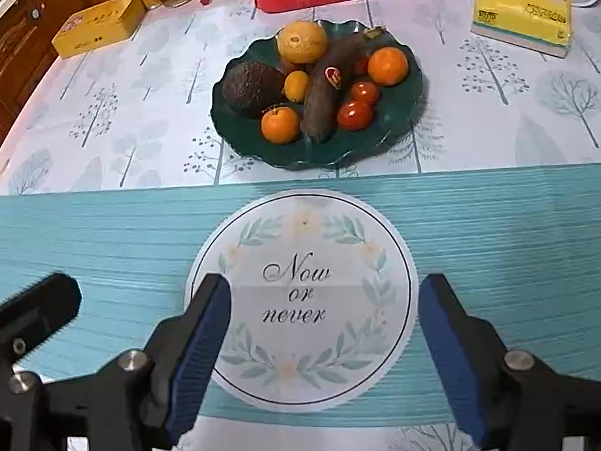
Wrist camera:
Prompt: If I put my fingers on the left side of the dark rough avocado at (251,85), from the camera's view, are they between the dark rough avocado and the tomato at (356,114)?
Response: no

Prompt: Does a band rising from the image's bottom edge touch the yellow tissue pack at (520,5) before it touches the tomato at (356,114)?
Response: no

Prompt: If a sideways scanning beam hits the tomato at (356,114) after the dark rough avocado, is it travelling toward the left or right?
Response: right

